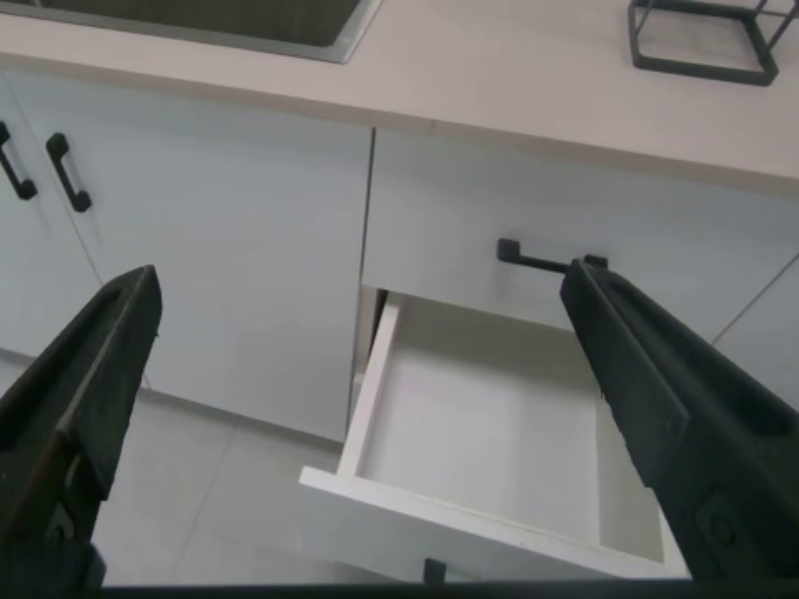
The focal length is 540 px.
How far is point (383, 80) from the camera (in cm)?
45.5
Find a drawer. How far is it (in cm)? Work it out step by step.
Location: (701, 242)
Edge pixels: (370, 210), (770, 280)
Span in the image = √((770 − 370)² + (280 − 210)²) = 406 px
Actual span ≈ 36.0 cm
Depth = focal length × actual span ÷ span in the image = 540 × 36.0 ÷ 406 = 47.9 cm
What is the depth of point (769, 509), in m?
0.07
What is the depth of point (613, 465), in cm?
63.9
